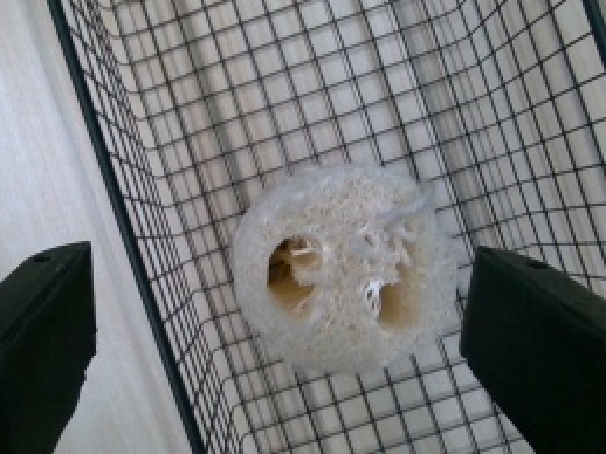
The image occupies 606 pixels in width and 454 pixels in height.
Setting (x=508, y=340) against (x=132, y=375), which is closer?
(x=508, y=340)

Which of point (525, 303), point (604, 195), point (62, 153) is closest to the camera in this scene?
point (525, 303)

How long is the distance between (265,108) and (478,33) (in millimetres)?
97

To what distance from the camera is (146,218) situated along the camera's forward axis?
21.9cm

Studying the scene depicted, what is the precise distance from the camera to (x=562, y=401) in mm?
78

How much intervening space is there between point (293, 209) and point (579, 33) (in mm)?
173

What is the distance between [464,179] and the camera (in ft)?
0.763

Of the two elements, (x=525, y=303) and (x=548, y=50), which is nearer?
(x=525, y=303)

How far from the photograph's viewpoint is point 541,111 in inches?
9.18

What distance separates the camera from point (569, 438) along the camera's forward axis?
77mm

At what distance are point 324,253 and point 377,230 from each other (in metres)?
0.016

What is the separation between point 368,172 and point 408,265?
1.10 inches

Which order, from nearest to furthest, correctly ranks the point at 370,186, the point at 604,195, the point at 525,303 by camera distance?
the point at 525,303 < the point at 370,186 < the point at 604,195

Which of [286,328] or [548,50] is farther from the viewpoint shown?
[548,50]

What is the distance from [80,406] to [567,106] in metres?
0.249

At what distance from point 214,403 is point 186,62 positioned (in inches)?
6.00

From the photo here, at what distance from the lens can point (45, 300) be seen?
2.84 inches

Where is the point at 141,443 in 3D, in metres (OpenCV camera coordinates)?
(-0.072, 0.097, 0.219)

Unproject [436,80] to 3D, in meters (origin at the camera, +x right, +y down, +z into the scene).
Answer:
(0.056, -0.063, 0.230)

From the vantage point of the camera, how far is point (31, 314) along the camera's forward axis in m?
0.067

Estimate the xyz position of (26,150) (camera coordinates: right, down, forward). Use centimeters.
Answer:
(-12.4, -3.5, 21.4)

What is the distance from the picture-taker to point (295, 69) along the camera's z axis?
225mm

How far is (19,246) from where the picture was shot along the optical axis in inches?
8.40
